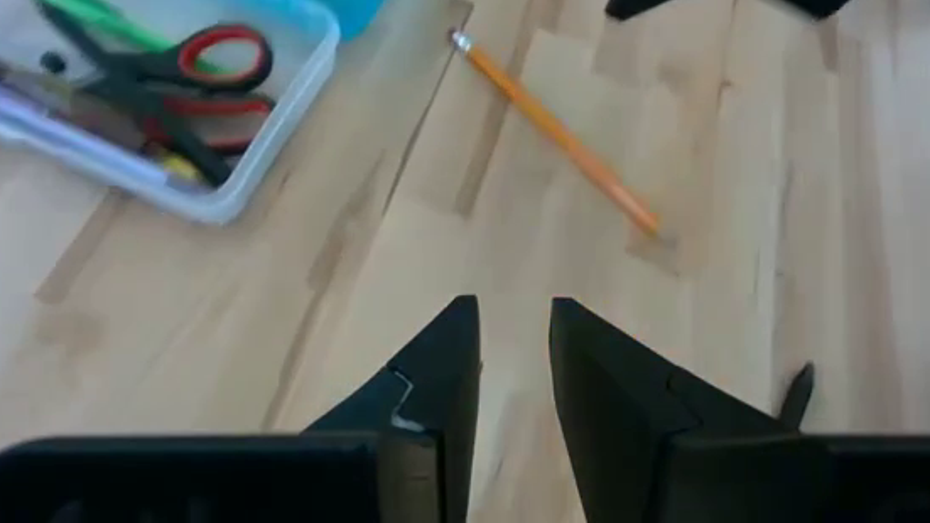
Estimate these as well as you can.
which closer to fingertip, the pencil @ 554,132 or the green marker @ 81,7
Answer:
The pencil.
